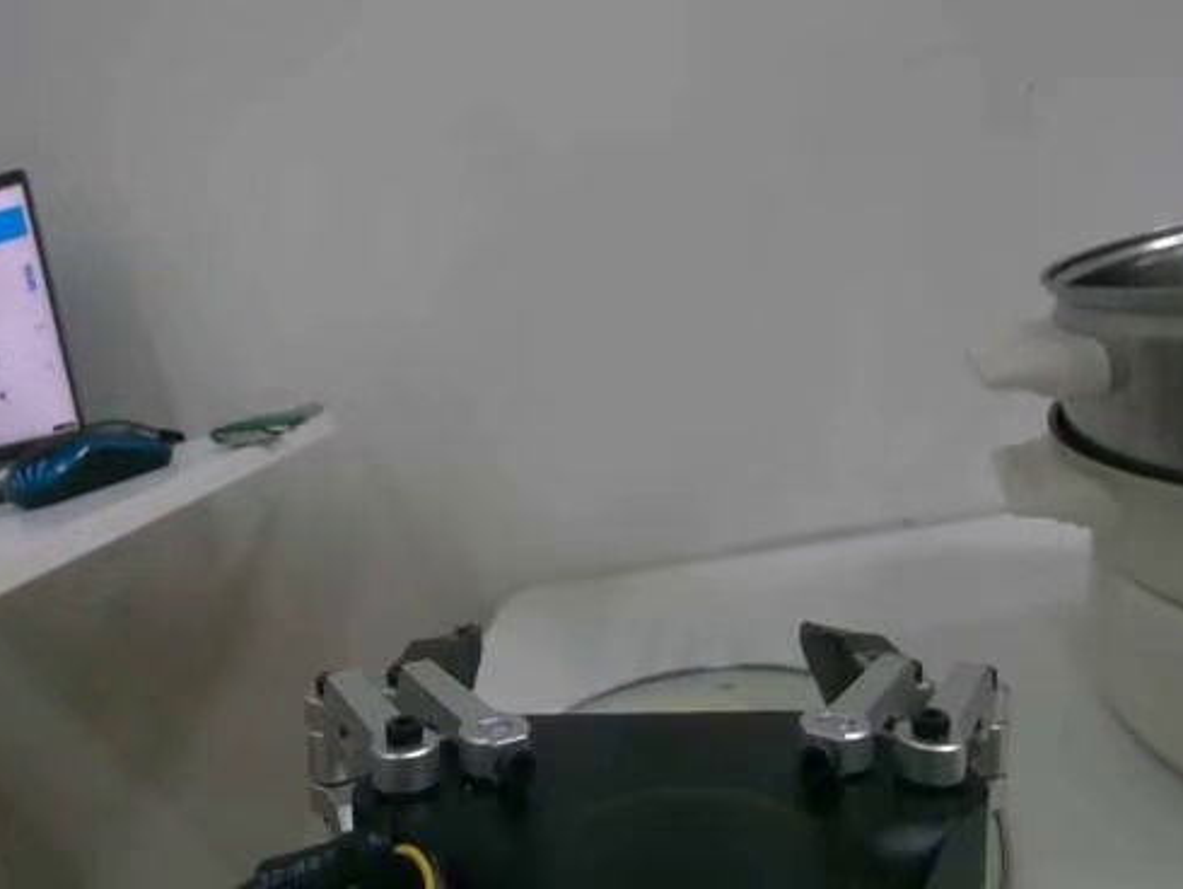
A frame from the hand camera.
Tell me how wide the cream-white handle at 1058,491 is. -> 0.031 meters
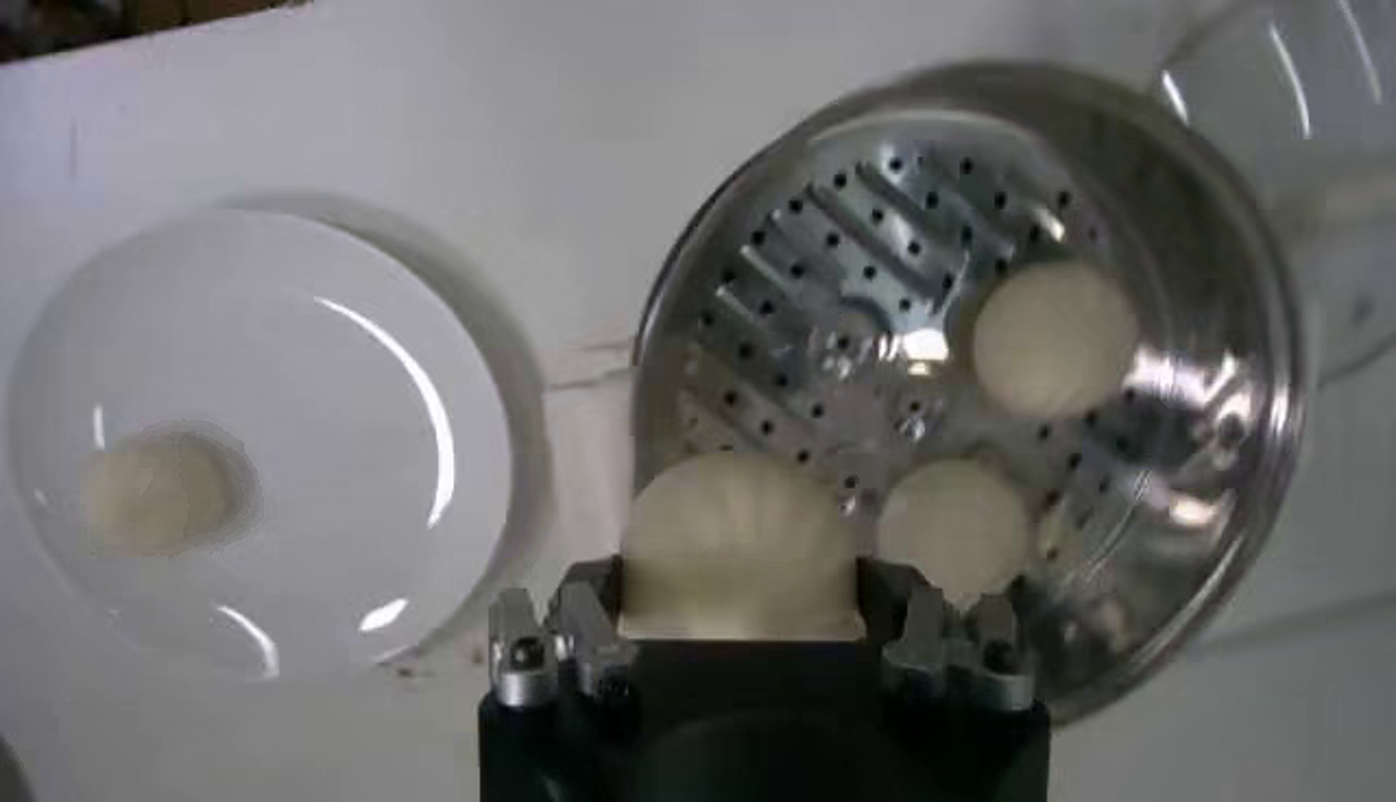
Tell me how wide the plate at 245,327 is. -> 0.325 meters
